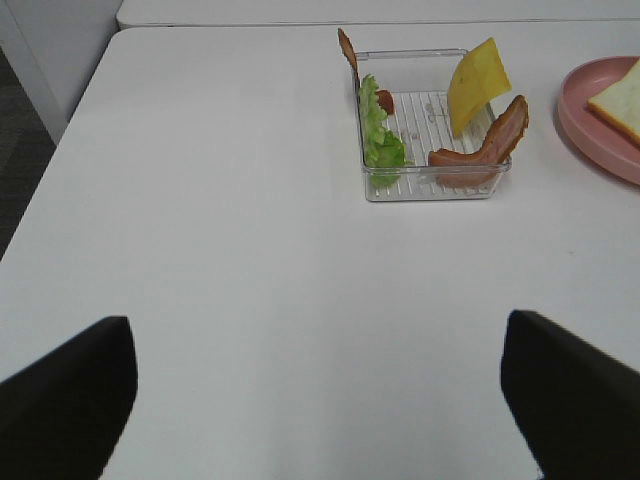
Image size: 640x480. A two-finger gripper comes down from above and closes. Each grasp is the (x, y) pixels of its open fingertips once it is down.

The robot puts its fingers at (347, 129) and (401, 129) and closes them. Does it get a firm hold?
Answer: Yes

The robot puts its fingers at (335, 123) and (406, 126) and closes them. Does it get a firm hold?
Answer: Yes

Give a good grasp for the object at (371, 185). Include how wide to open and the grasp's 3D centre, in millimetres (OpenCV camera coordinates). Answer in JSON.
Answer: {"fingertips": [[403, 198], [430, 140]], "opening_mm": 90, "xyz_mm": [98, -50, 486]}

